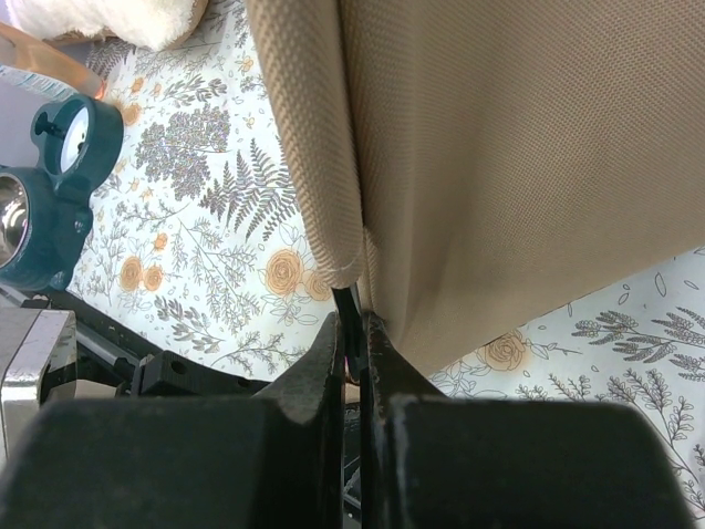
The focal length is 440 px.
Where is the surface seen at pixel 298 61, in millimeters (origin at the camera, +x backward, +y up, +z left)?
(-70, 33, 9)

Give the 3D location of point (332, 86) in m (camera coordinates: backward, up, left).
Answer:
(-0.075, 0.031, 0.003)

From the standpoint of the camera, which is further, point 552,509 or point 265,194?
point 265,194

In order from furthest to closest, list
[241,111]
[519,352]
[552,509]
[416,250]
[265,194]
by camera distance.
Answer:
[241,111], [265,194], [519,352], [416,250], [552,509]

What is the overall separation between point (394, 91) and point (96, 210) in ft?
1.824

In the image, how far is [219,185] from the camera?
0.429 meters

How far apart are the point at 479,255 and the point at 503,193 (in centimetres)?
2.9

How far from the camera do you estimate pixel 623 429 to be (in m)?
0.032

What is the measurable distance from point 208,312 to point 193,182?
0.462 feet

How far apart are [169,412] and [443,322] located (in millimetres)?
168

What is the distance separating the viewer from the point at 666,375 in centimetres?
22.7

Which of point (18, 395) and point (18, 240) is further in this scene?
point (18, 240)

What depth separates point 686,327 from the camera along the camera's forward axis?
0.742ft

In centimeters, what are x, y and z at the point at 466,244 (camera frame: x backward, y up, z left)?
(-16.0, 0.8, -4.2)

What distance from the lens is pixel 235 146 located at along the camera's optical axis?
427 millimetres

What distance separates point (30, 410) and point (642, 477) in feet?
0.521

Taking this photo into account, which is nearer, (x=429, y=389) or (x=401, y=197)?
(x=429, y=389)

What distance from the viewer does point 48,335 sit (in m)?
0.143

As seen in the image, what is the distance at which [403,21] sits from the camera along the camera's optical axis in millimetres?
79

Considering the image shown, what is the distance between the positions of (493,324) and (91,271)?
494mm

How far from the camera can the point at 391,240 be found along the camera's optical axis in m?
0.116

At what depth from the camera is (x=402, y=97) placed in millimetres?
89

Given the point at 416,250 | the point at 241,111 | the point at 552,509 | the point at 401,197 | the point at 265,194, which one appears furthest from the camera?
the point at 241,111
